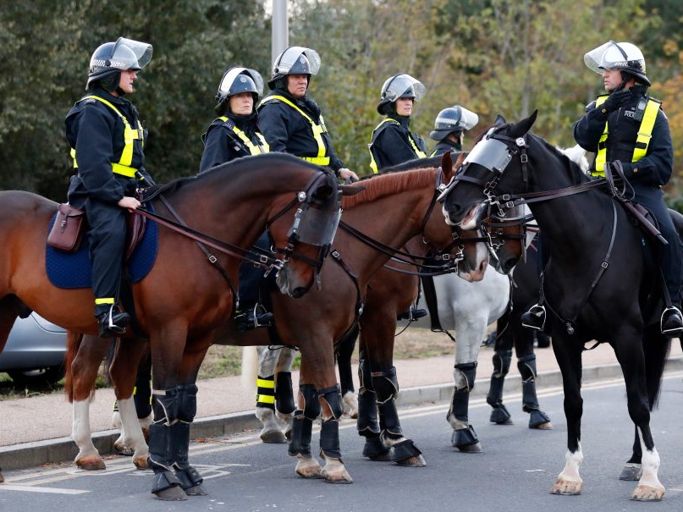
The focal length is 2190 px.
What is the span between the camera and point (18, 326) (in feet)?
74.0

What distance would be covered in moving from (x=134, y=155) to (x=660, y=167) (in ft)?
12.5

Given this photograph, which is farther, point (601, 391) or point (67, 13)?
point (67, 13)

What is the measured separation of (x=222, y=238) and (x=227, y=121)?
2.92 meters

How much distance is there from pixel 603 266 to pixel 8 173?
22.7m

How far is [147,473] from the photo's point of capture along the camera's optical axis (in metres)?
16.7

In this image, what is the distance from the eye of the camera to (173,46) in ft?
135

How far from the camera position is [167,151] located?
141ft

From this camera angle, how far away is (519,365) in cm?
2212

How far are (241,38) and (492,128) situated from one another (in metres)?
27.1

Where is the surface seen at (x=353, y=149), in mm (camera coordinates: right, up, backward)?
(221, 1994, -40971)

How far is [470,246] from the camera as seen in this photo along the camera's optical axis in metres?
16.3

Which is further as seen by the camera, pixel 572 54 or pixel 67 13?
pixel 572 54

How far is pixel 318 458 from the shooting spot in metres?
18.2

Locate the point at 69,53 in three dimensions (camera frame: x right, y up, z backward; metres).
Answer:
(-4.40, 3.27, -35.44)

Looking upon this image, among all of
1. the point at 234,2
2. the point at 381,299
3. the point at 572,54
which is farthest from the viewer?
the point at 572,54

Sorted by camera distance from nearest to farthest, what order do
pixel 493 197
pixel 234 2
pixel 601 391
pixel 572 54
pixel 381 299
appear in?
pixel 493 197 → pixel 381 299 → pixel 601 391 → pixel 234 2 → pixel 572 54

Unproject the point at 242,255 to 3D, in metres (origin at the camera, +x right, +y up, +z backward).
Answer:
(-0.69, 0.01, -15.32)

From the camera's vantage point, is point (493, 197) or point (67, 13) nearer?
point (493, 197)

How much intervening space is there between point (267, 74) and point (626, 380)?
2781cm

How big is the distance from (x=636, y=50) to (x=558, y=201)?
77.2 inches

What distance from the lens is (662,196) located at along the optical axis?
16.4m

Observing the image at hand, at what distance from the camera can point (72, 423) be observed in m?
19.3
